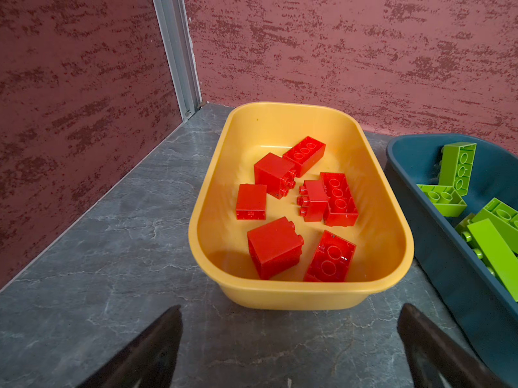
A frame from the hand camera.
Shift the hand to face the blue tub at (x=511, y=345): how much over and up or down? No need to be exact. 14 cm to the right and 6 cm down
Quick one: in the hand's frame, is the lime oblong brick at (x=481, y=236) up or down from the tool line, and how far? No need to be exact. 4 cm down
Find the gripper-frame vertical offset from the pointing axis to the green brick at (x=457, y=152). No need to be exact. 1 cm up
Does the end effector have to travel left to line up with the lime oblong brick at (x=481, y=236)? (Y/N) N
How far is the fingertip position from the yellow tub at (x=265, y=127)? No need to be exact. 26 cm
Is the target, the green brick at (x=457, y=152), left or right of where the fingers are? Right
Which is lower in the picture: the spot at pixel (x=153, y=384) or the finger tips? The spot at pixel (x=153, y=384)
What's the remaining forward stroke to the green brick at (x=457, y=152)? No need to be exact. 19 cm
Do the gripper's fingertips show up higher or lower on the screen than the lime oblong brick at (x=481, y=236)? Lower
